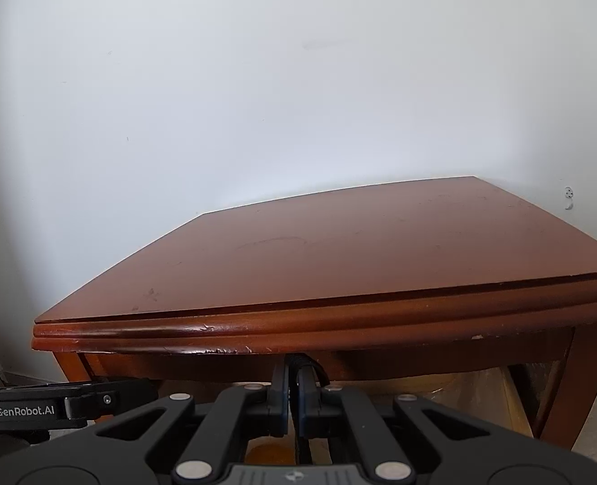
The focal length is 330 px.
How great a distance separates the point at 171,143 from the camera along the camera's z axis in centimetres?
59.0

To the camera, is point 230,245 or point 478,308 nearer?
point 478,308

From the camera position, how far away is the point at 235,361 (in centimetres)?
20.9

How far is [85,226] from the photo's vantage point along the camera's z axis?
0.676 metres

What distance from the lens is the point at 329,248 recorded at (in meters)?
0.255

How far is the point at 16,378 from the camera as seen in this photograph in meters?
0.954

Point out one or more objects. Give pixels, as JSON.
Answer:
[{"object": "thin dark drawer handle", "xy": [304, 364]}]

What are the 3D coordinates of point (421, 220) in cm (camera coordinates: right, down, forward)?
(10.7, -2.1, 28.1)

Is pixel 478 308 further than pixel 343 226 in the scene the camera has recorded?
No

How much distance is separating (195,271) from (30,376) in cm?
126.7

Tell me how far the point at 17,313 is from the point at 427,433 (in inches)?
49.63

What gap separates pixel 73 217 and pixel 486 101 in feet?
2.924

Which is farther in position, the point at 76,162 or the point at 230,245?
the point at 76,162

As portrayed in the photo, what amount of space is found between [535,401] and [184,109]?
661mm

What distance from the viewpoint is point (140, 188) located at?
2.054 ft

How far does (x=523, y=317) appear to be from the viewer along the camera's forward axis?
0.147 m

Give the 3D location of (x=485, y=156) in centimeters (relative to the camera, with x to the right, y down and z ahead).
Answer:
(31.8, -15.6, 50.0)

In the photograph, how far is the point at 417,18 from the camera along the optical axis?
1.469 feet
